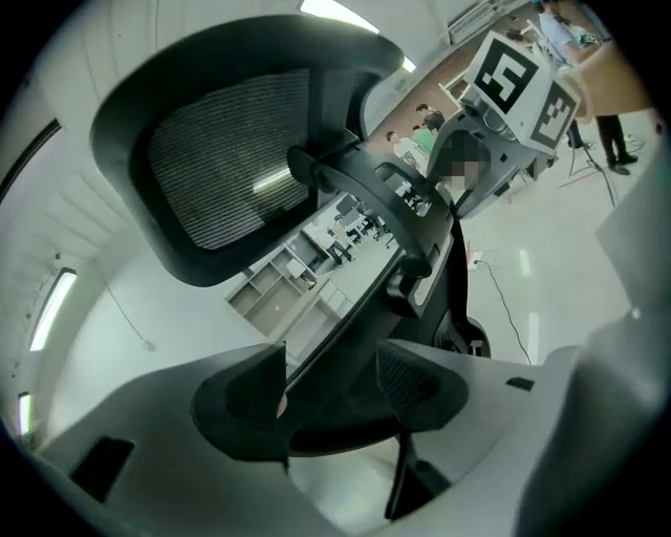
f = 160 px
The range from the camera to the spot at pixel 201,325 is 1.26 meters.
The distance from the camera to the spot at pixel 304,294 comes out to 1.77 meters.
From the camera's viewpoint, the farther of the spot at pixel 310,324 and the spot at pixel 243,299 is the spot at pixel 310,324.
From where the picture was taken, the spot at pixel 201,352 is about 1.19 meters away.
